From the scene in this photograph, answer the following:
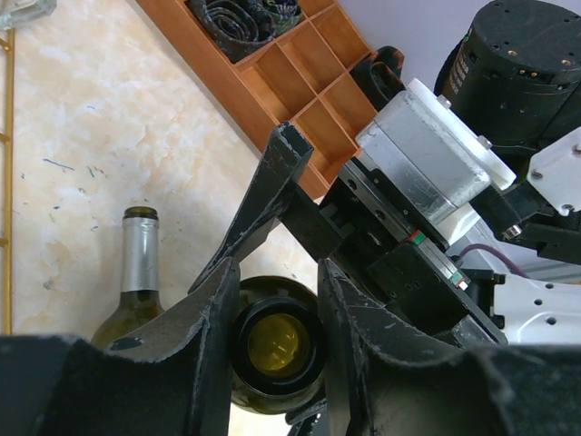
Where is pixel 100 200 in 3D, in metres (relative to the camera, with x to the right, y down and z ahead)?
(-0.170, -0.016, 0.344)

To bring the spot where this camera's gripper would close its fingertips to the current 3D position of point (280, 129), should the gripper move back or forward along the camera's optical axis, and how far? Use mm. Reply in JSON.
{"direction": "forward", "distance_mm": 35}

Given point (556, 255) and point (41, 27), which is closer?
point (556, 255)

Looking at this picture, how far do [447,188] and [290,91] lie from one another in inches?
15.75

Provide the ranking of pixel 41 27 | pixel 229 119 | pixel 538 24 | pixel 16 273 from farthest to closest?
pixel 229 119
pixel 41 27
pixel 16 273
pixel 538 24

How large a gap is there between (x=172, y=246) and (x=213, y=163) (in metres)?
0.107

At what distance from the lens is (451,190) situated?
0.128 metres

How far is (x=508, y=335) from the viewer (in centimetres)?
37.1

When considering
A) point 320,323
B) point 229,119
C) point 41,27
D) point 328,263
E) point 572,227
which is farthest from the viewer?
point 229,119

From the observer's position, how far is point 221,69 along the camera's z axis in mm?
421

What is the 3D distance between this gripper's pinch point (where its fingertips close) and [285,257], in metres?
0.302

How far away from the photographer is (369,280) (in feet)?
0.794

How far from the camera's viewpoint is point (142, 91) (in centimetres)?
39.9

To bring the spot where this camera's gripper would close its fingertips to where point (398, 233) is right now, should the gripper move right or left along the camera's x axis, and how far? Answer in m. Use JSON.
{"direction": "right", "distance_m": 0.054}

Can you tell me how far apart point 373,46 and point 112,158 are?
0.429 meters

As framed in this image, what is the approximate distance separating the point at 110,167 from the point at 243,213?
20.4 centimetres

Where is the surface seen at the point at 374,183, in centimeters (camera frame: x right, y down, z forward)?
(3.9, -1.6, 18.7)

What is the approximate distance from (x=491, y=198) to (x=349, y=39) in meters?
0.520

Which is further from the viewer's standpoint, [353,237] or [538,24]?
[353,237]

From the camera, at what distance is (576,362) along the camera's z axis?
0.109 feet

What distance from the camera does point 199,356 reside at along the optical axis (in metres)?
0.063

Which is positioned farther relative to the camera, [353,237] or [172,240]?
[172,240]

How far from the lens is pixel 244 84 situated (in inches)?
16.50

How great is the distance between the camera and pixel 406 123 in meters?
0.127

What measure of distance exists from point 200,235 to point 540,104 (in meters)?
0.304

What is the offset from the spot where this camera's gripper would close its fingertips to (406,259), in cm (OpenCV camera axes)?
(5.7, 0.0, 3.2)

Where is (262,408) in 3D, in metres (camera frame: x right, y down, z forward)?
(-0.008, 0.057, 0.116)
